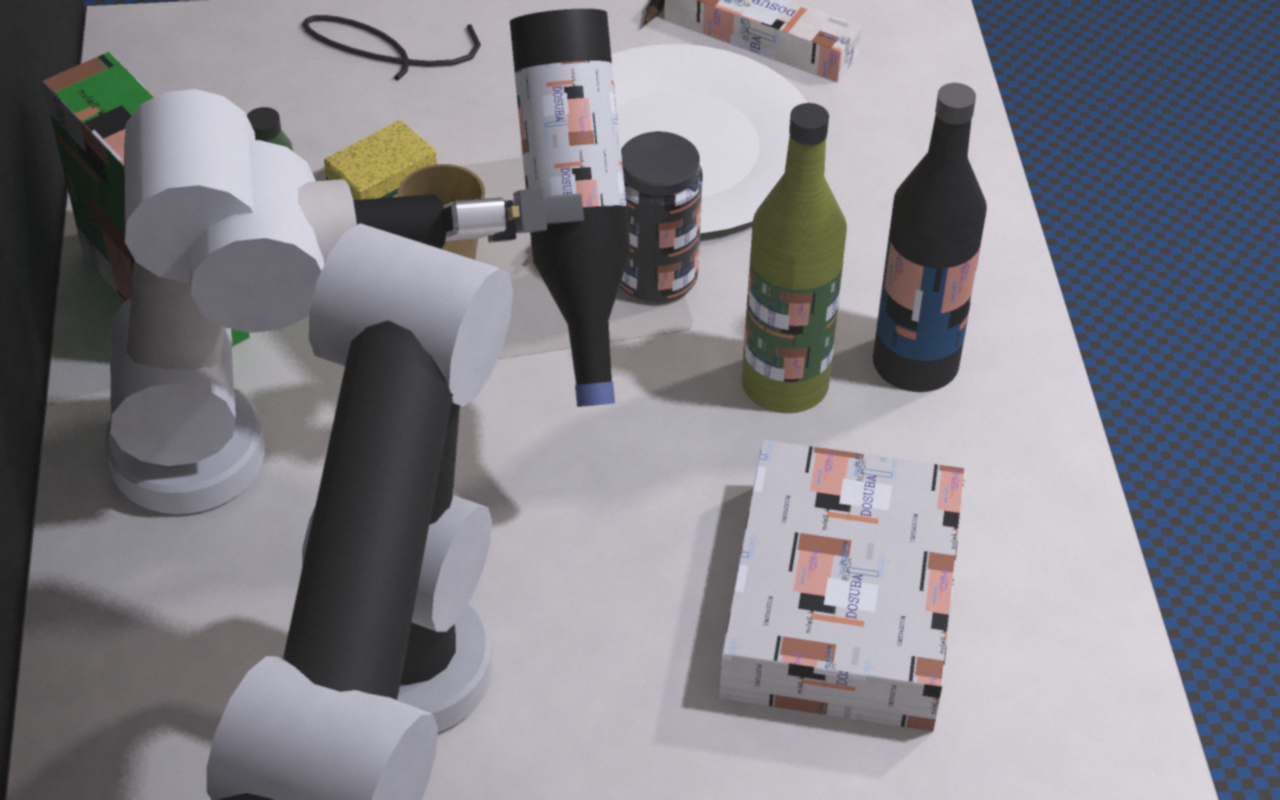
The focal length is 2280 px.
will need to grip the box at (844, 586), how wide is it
about 0.5 feet
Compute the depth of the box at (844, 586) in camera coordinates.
about 5.7 feet
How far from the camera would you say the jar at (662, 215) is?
about 6.4 feet
